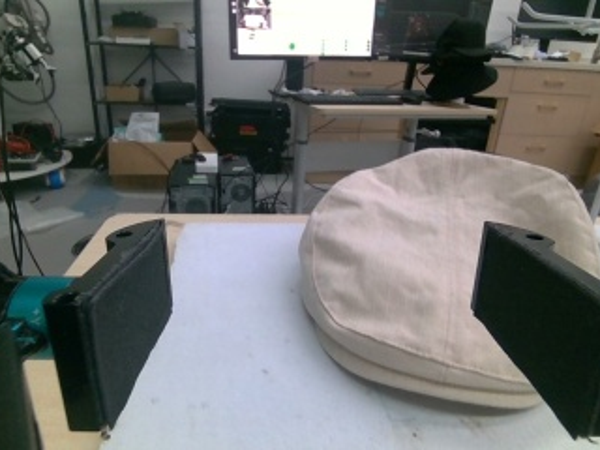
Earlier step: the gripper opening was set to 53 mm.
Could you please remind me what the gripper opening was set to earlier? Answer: The gripper opening was set to 53 mm.
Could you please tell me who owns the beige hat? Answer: Sorry, the photo can't tell me that.
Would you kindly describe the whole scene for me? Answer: In the foreground, two black gripper fingers frame a white-topped table with a beige flat cap on it. Behind it is a desk with a lit monitor and dark headwear near its right end, along with wooden drawers. On the left are metal shelves, a cardboard box and assorted equipment on the floor.
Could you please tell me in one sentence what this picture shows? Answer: A beige flat cap rests on a white surface between two black gripper fingers, with a cluttered lab or workshop behind it.
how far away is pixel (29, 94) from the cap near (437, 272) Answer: roughly 10.6 feet
